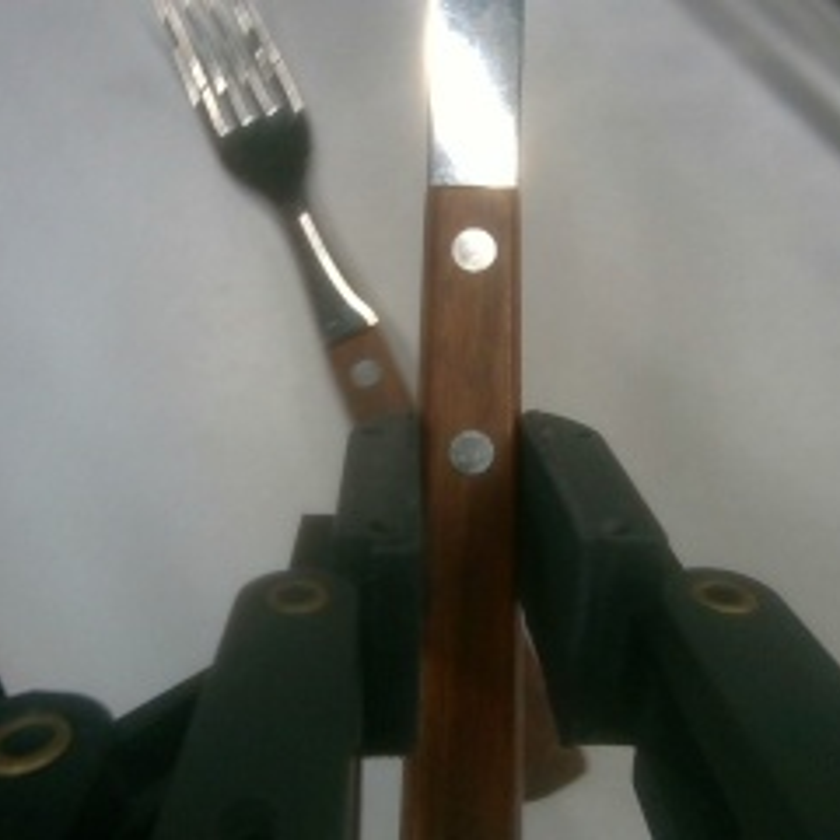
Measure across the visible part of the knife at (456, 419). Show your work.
True size ≈ 1.1 cm
Endpoints: (421, 419), (516, 419)
Size in pixels = 516 - 421 = 95 px
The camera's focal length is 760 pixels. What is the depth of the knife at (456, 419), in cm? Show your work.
Depth = focal length · true size / size in pixels = 760 · 1.1 / 95 = 8.8 cm
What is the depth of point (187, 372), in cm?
17.7
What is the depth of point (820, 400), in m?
0.16
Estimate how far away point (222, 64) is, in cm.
19.5
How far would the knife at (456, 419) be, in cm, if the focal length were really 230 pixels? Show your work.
Depth = focal length · true size / size in pixels = 230 · 1.1 / 95 = 2.7 cm
